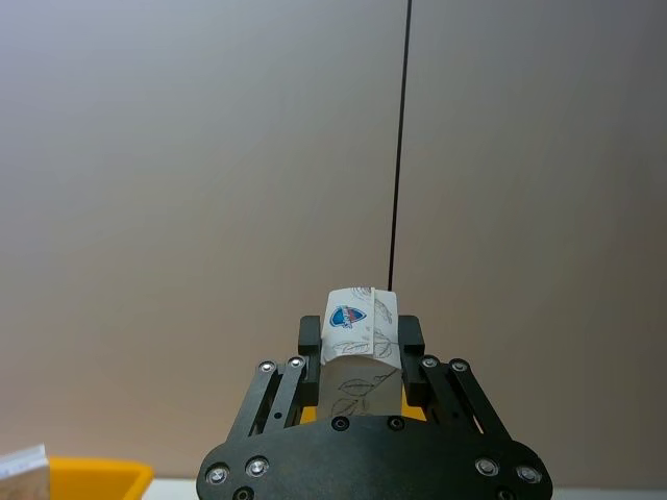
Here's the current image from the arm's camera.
Prompt: How far away does the spot at (547,336) sit from the point where this was shot? Give it in millimetres. No need to be exact. Format: JSON
Response: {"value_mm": 455}

Prompt: How much distance lies between the spot at (236,89) and the spot at (547,336), point to point? Give it in millimetres. No need to be exact. Format: JSON
Response: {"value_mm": 428}

Prompt: Please tell me the depth of the spot at (350,219) as seen from the camera. Give it in millimetres. No need to be exact. Format: JSON
Response: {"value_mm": 434}

